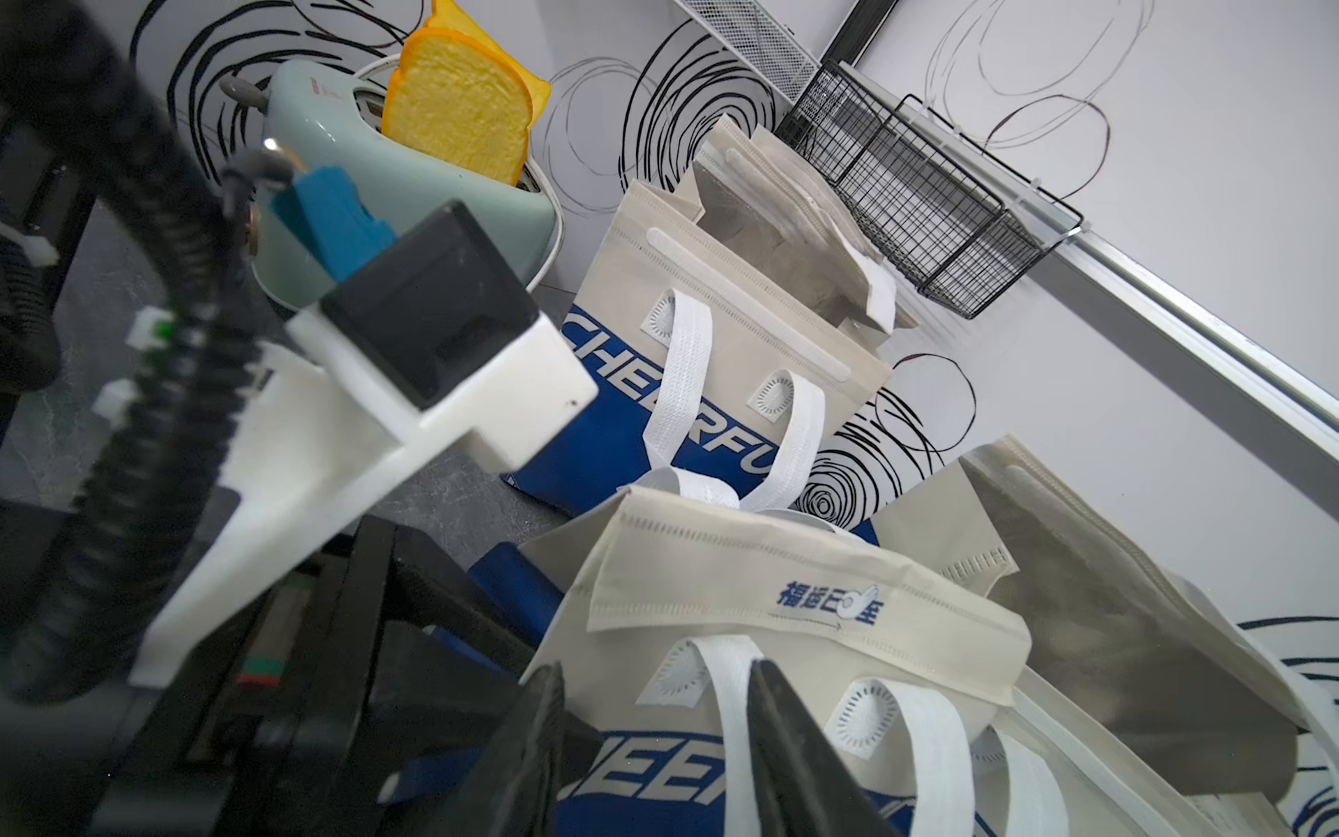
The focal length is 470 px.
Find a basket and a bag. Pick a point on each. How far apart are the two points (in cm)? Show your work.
Basket: at (890, 155), depth ≈ 60.7 cm
Bag: at (755, 347), depth ≈ 29.6 cm
Offset across the image ≈ 36.7 cm
Depth offset = 60.7 − 29.6 = 31.1 cm
Distance = √(offset across the image² + depth offset²) = √(36.7² + 31.1²) = 48.1 cm
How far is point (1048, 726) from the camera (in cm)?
21.0
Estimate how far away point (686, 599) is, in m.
0.124
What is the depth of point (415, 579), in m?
0.128
